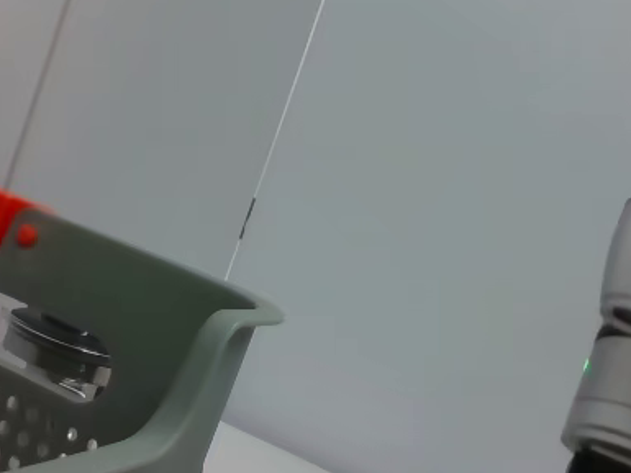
What's the z-distance of point (x=151, y=462) from the camera? Tell me briefly.
Point (x=151, y=462) has a depth from the camera of 0.253 m.
How far away from the viewer does point (x=68, y=444) sit? Tell me briefly.
In this image, the depth of point (x=68, y=444) is roughly 0.370 m.
How far is point (x=407, y=319) beyond point (x=4, y=445) as seen from the camera? Tell me briefly.
Relative to point (x=4, y=445), point (x=407, y=319) is further back by 0.502 m.
Point (x=118, y=342) vs point (x=366, y=82): is the first one farther from the camera?
No
